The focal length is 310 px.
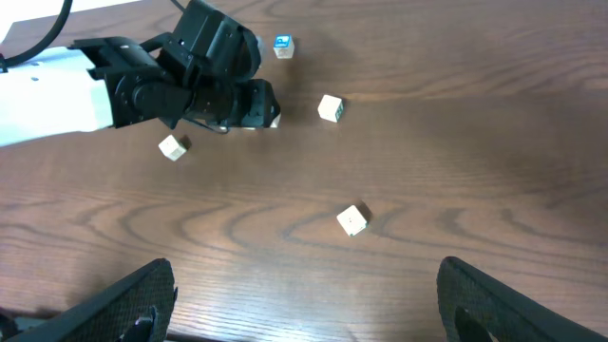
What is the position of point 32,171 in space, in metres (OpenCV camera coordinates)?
(-0.574, 0.004, 0.653)

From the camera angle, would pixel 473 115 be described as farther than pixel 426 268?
Yes

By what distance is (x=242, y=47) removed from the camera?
360 millimetres

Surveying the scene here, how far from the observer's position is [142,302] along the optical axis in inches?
3.06

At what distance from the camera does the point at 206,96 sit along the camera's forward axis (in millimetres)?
351

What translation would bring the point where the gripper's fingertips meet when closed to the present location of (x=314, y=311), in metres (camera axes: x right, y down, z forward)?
(0.019, 0.162, 0.333)

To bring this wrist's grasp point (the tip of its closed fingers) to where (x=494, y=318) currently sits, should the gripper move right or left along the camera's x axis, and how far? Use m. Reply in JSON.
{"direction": "right", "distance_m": 0.043}

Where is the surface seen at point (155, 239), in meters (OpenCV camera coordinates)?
(-0.249, 0.120, 0.525)

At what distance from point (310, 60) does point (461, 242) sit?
15.76 inches

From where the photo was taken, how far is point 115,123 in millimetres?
285

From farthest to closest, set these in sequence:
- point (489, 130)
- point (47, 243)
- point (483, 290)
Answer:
1. point (47, 243)
2. point (489, 130)
3. point (483, 290)

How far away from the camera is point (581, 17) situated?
1.578ft

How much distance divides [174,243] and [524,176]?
54.2 centimetres

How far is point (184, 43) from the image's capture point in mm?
318

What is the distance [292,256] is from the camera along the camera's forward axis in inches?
18.16

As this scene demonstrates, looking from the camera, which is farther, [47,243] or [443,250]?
[47,243]

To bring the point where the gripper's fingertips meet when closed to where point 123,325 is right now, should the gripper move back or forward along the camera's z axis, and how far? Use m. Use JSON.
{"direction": "back", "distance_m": 0.024}

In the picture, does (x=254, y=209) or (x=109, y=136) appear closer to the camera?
(x=254, y=209)

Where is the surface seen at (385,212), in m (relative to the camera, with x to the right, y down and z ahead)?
(0.123, 0.062, 0.451)

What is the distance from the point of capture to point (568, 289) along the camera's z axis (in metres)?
0.37

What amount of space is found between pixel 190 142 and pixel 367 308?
0.41m

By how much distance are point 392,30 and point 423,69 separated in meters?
0.10

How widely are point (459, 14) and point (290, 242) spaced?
1.603ft

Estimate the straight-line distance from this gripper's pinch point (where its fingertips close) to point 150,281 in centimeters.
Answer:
4.2

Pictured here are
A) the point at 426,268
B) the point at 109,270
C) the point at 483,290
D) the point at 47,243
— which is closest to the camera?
the point at 483,290

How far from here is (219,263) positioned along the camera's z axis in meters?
0.48

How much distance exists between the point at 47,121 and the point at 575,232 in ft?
1.91
